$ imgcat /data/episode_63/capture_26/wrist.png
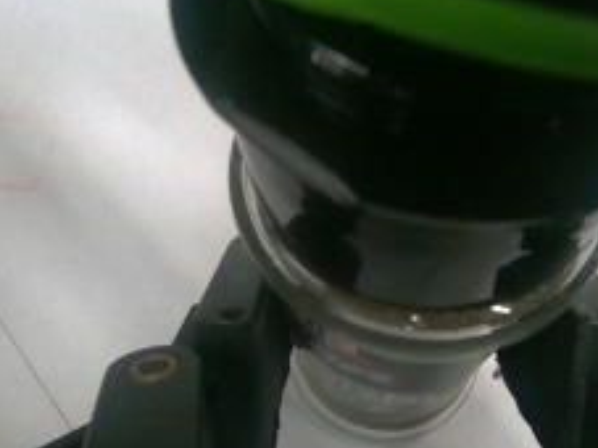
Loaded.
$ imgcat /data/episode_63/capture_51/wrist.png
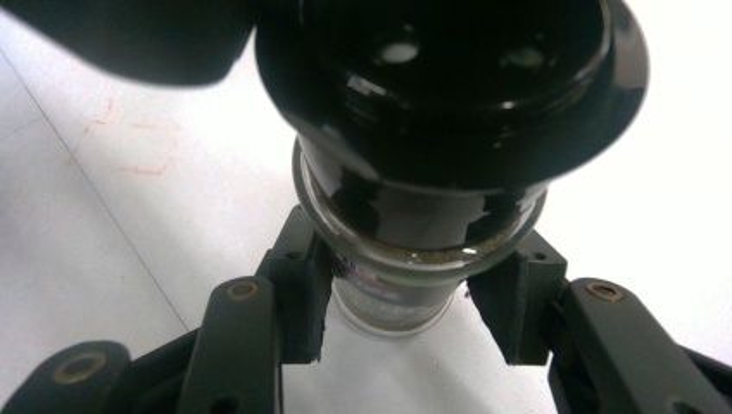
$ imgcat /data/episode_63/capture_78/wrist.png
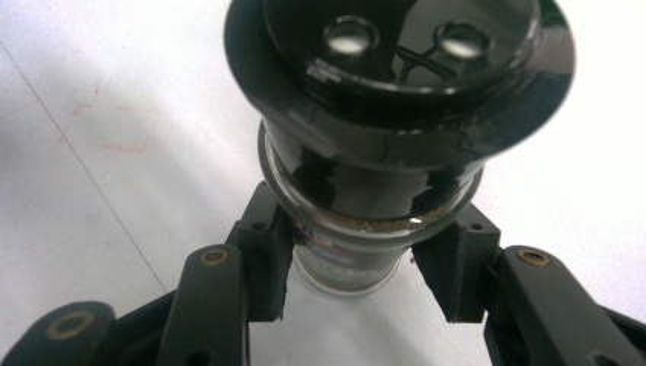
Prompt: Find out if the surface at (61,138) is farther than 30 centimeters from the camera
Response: nope

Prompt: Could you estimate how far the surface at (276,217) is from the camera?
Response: 7.6 centimeters

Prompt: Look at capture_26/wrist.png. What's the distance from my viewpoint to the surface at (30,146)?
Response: 16.5 centimeters

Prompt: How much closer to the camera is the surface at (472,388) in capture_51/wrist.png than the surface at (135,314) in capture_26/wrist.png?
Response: 2.3 centimeters

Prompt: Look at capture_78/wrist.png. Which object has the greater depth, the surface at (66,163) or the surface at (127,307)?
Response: the surface at (66,163)

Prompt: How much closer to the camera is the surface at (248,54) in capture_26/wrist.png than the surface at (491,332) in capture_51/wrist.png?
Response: 4.2 centimeters

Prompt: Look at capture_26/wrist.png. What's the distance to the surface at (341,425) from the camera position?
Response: 12.2 centimeters

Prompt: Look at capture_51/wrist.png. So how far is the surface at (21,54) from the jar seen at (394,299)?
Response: 22.5 centimeters

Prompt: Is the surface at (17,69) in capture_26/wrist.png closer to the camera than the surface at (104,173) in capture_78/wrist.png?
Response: nope

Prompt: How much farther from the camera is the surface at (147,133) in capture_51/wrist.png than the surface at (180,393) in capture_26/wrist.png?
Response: 9.9 centimeters

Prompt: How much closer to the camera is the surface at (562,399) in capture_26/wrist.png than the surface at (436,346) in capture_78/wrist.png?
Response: 4.3 centimeters

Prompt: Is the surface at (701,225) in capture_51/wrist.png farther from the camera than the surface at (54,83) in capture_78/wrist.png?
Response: nope

